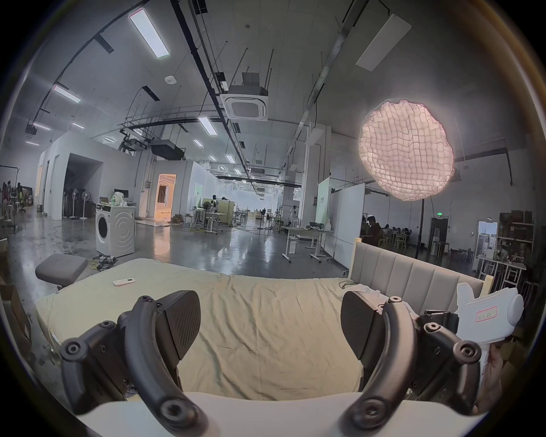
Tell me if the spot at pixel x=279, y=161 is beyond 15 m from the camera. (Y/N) N
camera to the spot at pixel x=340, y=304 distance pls 0.88 m
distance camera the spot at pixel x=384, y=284 0.87 m
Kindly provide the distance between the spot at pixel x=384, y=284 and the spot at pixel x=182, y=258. 3.15 m
